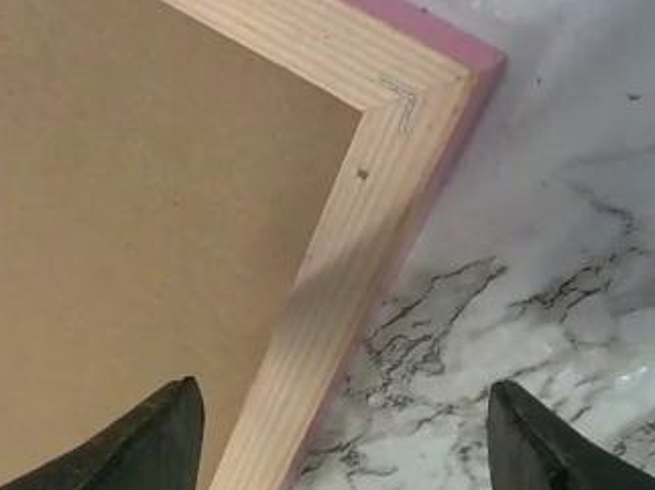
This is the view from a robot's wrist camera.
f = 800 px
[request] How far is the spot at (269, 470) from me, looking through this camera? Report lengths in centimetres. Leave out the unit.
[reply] 19.5
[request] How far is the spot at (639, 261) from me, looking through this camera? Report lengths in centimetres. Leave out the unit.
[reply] 14.7
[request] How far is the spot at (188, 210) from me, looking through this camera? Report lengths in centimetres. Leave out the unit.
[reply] 17.4
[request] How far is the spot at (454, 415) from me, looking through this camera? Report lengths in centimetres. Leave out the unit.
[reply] 17.8
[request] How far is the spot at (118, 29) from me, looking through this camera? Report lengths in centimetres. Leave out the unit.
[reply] 16.5
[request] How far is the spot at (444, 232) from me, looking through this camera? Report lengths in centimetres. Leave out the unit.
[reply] 16.2
